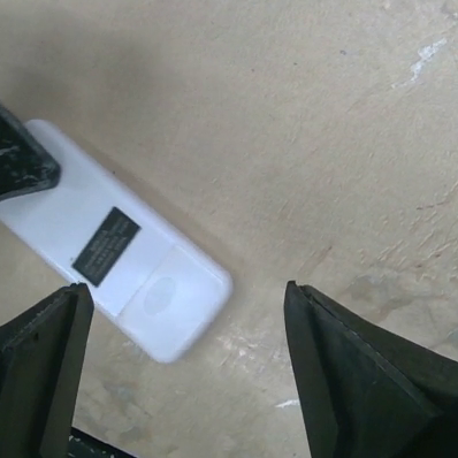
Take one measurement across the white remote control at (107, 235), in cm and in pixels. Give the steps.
Actual size ~ 5.3 cm
Edges: (69, 281), (138, 199)
Size in the image = sqrt((138 - 69)**2 + (281 - 199)**2) = 107 px
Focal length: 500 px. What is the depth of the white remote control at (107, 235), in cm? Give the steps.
Distance from the camera = focal length * actual size / size in the image = 500 * 5.3 / 107 = 24.8 cm
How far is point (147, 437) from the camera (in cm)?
25.5
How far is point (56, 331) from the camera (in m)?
0.116
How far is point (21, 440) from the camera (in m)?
0.092
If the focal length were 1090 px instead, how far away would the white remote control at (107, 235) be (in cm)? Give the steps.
Distance from the camera = focal length * actual size / size in the image = 1090 * 5.3 / 107 = 54.0 cm
